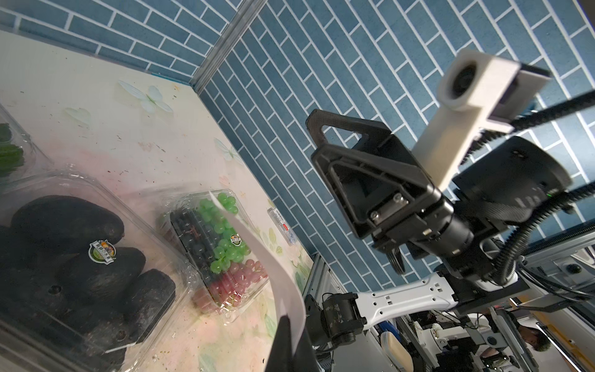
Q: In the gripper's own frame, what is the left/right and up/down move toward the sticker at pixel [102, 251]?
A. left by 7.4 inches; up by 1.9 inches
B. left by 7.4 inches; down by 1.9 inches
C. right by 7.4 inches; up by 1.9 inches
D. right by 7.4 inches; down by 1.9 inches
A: B
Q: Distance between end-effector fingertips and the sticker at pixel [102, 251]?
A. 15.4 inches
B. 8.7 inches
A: B
